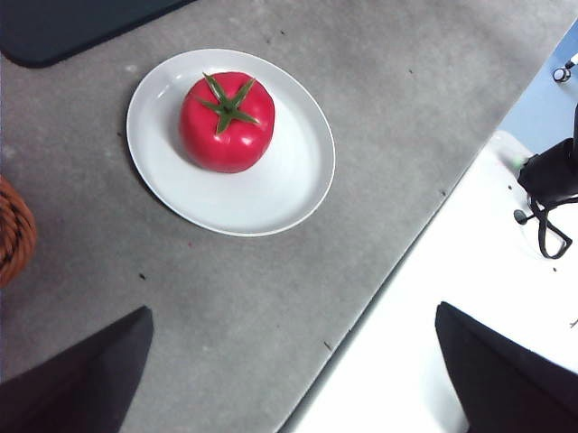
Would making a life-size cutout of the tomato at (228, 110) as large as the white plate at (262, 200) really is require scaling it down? no
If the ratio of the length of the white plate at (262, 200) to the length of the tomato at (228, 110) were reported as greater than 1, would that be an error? no
